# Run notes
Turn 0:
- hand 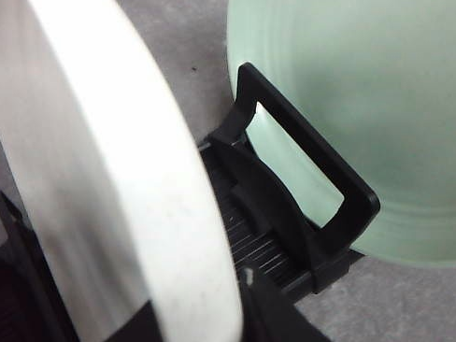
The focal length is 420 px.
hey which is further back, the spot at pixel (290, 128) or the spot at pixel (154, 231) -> The spot at pixel (290, 128).
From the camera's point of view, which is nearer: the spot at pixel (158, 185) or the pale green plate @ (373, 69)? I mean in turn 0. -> The spot at pixel (158, 185).
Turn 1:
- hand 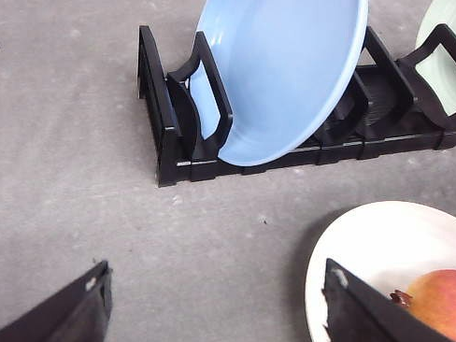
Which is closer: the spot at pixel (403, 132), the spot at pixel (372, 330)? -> The spot at pixel (372, 330).
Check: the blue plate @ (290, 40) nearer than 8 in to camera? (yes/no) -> No.
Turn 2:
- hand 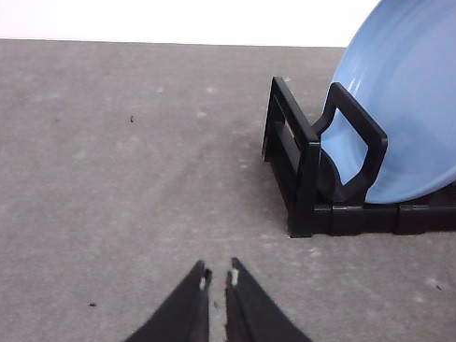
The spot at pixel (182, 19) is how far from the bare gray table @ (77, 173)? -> 15.7 in.
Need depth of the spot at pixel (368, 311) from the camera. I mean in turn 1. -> 3.8 in.
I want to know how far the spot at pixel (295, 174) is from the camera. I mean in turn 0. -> 10.1 in.
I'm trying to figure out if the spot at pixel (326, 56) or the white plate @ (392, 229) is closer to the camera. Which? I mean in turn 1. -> The spot at pixel (326, 56).
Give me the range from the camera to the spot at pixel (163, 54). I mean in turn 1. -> 18.6 in.
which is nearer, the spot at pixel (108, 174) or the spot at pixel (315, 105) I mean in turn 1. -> The spot at pixel (315, 105).
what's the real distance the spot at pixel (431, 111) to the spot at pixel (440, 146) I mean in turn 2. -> 1.4 in.
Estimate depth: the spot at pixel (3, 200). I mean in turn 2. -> 12.8 in.
